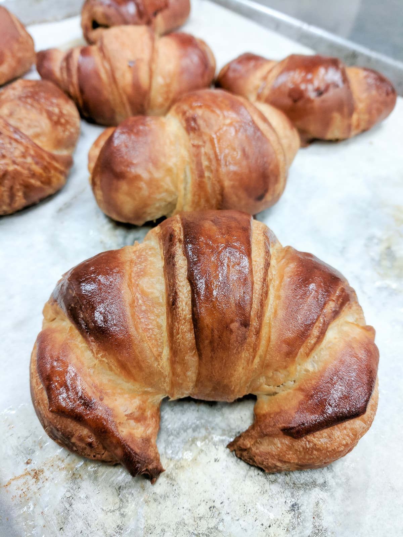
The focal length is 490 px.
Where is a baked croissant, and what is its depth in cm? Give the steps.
Position in the image: (205, 345)
Endpoints: (36, 342), (377, 350)
Apparent size = √((377 - 36)² + (350 - 342)²) = 341 px
Actual size ≈ 13.5 cm
Depth = focal length · actual size / apparent size = 490 · 13.5 / 341 = 19.4 cm
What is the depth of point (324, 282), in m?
0.199
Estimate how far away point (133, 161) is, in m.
0.240
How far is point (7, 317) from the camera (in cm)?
23.8
